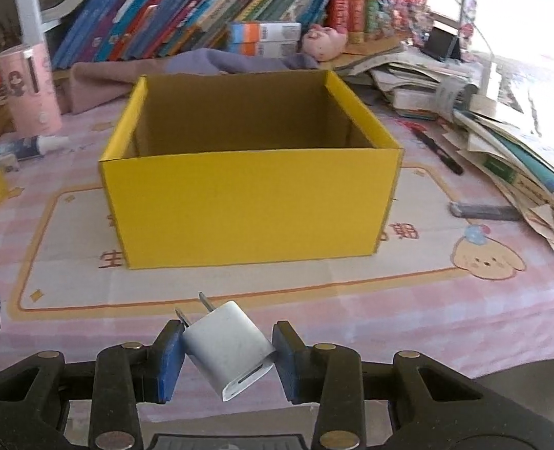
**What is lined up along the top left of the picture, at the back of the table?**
A row of books

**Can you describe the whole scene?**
A table with a pale pink patterned covering holds an open yellow box in the middle. Books, folded fabric and a pink pig figure sit behind it, with a messy stack of papers on the right. In the foreground, a black gripper holds a small white object with two thin grey prongs.

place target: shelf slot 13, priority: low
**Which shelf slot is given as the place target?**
Slot 13

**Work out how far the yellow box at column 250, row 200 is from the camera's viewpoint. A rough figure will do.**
31 cm

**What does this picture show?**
A black gripper holds a small white object in front of an open yellow box on a cluttered table.

